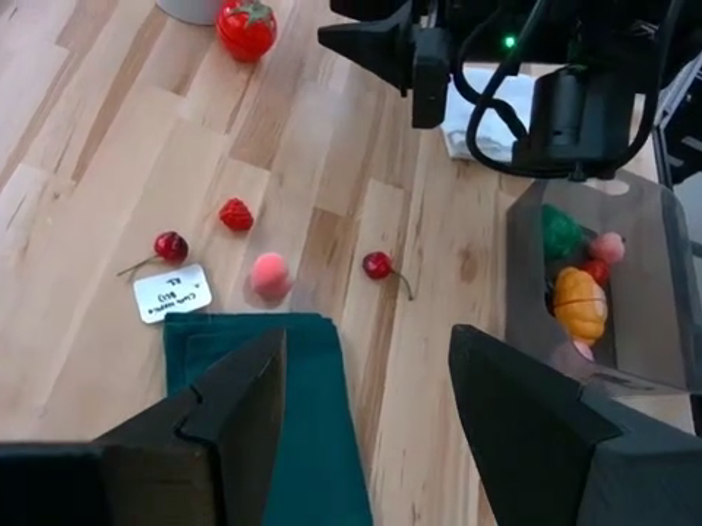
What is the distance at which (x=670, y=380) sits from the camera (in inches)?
15.85

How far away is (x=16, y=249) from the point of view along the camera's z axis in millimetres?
318

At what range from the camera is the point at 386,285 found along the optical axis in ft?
1.336

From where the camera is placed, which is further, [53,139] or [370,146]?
[370,146]

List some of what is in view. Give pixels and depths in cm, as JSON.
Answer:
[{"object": "strawberry", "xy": [236, 215], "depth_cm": 36.6}, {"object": "dark green cloth", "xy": [312, 425], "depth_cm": 33.1}, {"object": "small white tag", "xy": [173, 294], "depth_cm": 34.0}]

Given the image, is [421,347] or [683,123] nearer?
[421,347]

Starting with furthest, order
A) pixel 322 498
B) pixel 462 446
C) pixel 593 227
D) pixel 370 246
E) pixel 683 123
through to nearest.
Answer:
pixel 683 123 → pixel 593 227 → pixel 370 246 → pixel 462 446 → pixel 322 498

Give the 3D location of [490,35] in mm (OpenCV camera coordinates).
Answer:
(94, -153, 321)

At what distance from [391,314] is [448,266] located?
7.9 centimetres

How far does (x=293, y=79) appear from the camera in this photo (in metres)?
0.464

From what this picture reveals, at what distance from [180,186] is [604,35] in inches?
12.26

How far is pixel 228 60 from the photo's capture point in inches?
17.59

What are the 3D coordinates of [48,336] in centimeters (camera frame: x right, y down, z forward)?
(-20.0, 4.9, 30.4)

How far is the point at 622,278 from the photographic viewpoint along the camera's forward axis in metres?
0.485

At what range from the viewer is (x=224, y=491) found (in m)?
0.062

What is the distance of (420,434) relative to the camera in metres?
0.365

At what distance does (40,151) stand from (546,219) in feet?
1.407

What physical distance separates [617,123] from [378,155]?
214 mm
